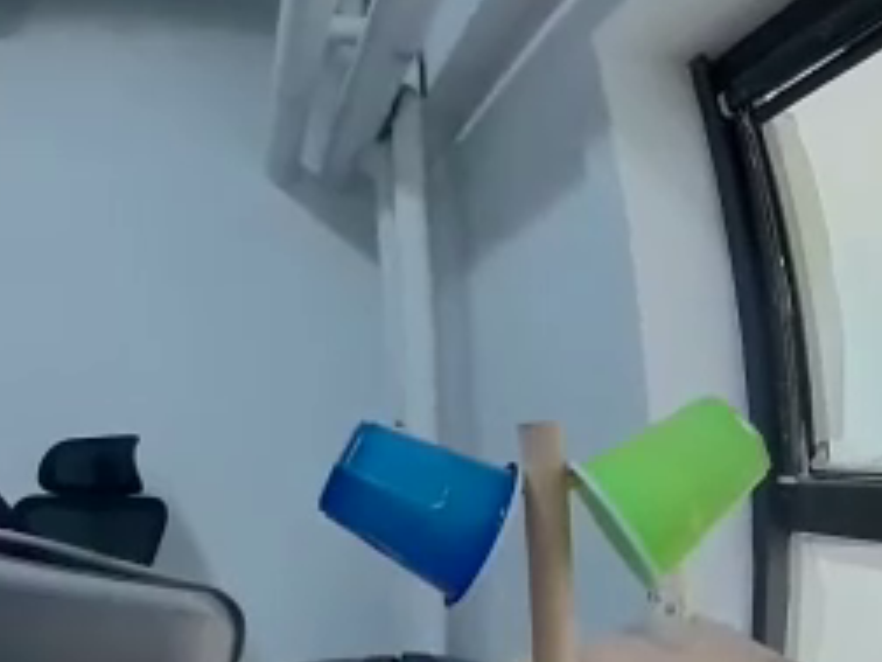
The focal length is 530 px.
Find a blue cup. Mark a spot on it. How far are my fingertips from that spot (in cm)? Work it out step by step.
Where the fingertips would meet: pixel (369, 645), depth ≈ 10.7 cm
Blue cup: pixel (418, 506), depth ≈ 22.1 cm
Ahead = object depth − fingertip depth = 22.1 − 10.7 = 11.4 cm
Right of the fingertips ≈ 1.4 cm
Down from the fingertips ≈ -0.7 cm
Distance = √(ahead² + right² + down²) = √(11.4² + 1.4² + (-0.7)²) = 11.5 cm
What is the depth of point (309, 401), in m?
1.792
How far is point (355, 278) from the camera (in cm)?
187.8
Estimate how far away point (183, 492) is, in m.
1.647
